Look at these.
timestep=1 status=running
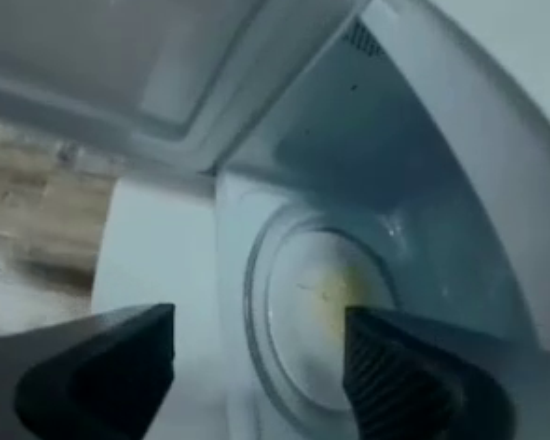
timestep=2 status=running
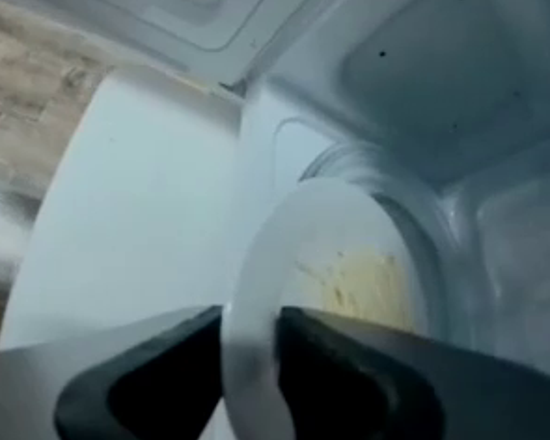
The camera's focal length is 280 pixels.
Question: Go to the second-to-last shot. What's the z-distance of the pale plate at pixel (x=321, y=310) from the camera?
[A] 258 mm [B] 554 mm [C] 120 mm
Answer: [A]

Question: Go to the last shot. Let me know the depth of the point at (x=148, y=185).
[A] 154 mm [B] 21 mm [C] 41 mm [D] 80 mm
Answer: [A]

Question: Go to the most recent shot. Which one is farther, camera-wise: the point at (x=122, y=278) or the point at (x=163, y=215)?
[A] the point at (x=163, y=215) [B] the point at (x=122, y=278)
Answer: [A]

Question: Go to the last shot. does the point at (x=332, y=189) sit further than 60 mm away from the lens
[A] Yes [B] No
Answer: [A]

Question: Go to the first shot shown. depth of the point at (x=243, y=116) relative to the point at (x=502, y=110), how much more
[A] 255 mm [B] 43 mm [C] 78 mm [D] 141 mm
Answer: [D]

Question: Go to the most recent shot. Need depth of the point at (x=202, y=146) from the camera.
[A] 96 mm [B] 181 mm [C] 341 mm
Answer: [B]

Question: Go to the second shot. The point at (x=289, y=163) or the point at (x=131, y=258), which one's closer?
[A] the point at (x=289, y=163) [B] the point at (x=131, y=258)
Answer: [B]

